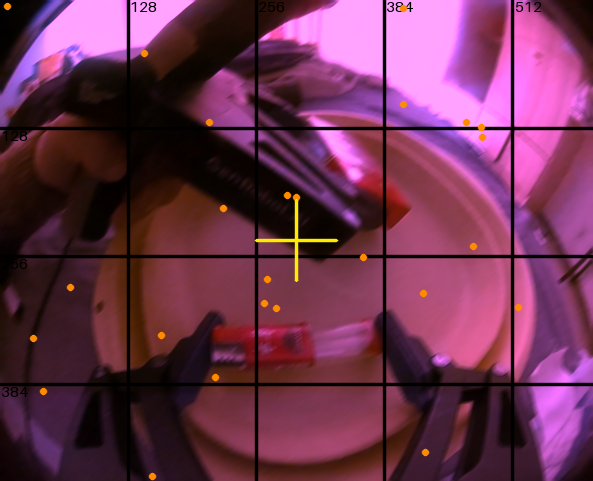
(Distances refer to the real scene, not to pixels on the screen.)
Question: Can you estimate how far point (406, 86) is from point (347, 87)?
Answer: ~165 centimetres

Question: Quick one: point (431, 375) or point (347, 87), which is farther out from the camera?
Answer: Point (347, 87)

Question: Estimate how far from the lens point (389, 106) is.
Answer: ~49 centimetres

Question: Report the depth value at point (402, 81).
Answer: ~142 centimetres

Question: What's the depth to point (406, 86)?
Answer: ~146 centimetres

